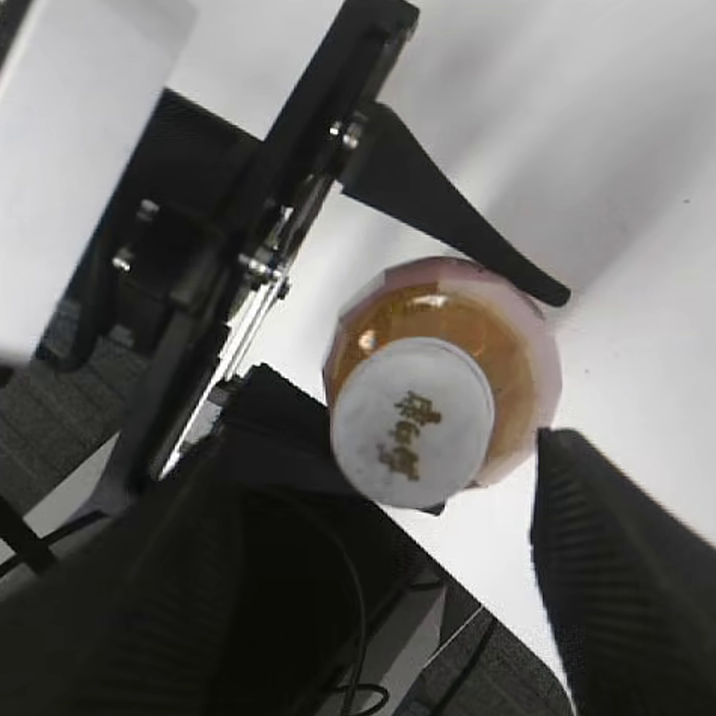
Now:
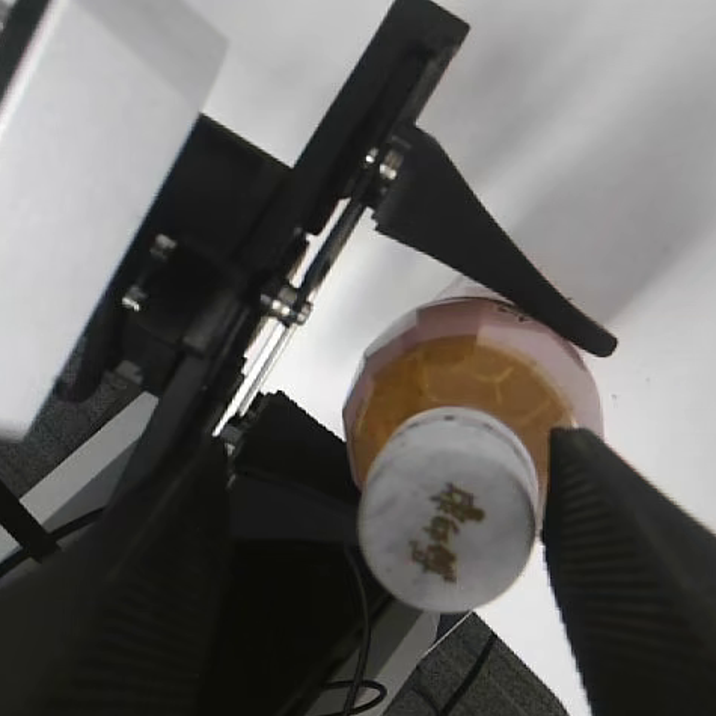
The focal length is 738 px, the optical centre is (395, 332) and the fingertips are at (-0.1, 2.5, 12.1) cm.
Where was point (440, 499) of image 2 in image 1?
[402, 406]
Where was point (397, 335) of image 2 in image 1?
[367, 295]
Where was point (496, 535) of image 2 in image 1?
[452, 434]
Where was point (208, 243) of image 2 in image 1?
[189, 205]
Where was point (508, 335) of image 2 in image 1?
[467, 283]
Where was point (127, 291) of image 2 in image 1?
[117, 252]
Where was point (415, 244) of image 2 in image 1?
[378, 206]
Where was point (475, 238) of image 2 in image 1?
[433, 198]
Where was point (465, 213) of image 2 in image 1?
[422, 175]
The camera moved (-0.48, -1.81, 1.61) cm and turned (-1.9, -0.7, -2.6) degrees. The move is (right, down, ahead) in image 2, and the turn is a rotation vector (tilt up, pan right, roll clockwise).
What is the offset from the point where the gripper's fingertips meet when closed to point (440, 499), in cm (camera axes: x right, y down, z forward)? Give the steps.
Match in image 1: (402, 406)
Lens distortion: small
With the camera's turn undone = (402, 406) rotated by (1.9, 0.7, 2.6) degrees = (408, 382)
Parallax in y = 382 - 499 = -117 px
Pixels from centre = 382 - 332 = 50 px
Depth = (focal length × move down - pixels from centre × move ahead) / parallax = (738 × (-1.81) - 50 × 1.61) / (-117) = (-1335.78 - 80.5) / (-117) = -1416.28 / (-117) = 12.1 cm
Right of the camera = (x - centre x) × depth / focal length = (440 - 395) × 12.1 / 738 = 0.7 cm
Down from the camera = (y - centre y) × depth / focal length = (499 - 332) × 12.1 / 738 = 2.7 cm
From the fingertips = (right, down, depth) - fingertips = (0.7, 2.7, 12.1) - (-0.1, 2.5, 12.1) = (0.8, 0.2, 0.0) cm
Would closing now pinch that exact spot? yes
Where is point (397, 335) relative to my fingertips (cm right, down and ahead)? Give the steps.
Match in image 1: (367, 295)
Lens distortion: small
With the camera's turn undone = (367, 295) rotated by (1.9, 0.7, 2.6) degrees = (378, 269)
Parallax in y = 269 - 335 = -66 px
Pixels from centre = 269 - 332 = -63 px
Depth = (focal length × move down - pixels from centre × move ahead) / parallax = (738 × (-1.81) - (-63) × 1.61) / (-66) = (-1335.78 - (-101.43)) / (-66) = -1234.35 / (-66) = 18.7 cm
Right of the camera = (x - centre x) × depth / focal length = (397 - 395) × 18.7 / 738 = 0.1 cm
Down from the camera = (y - centre y) × depth / focal length = (335 - 332) × 18.7 / 738 = 0.1 cm
From the fingertips = (right, down, depth) - fingertips = (0.1, 0.1, 18.7) - (-0.1, 2.5, 12.1) = (0.2, -2.4, 6.6) cm
Would closing now pinch that exact spot? no
